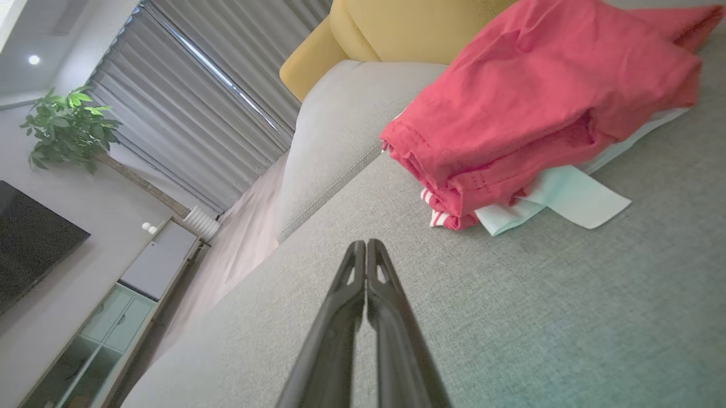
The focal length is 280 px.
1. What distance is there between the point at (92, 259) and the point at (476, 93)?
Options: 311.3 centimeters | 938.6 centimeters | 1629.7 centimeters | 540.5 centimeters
311.3 centimeters
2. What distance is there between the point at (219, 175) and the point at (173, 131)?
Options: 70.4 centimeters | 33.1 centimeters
70.4 centimeters
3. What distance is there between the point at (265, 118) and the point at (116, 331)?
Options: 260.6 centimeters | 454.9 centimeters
260.6 centimeters
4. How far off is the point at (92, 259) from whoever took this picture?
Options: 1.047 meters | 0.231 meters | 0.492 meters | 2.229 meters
2.229 meters
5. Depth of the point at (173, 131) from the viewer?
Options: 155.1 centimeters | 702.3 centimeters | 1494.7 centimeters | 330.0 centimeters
330.0 centimeters
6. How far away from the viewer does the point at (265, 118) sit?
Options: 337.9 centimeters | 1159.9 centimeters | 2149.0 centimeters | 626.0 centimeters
337.9 centimeters
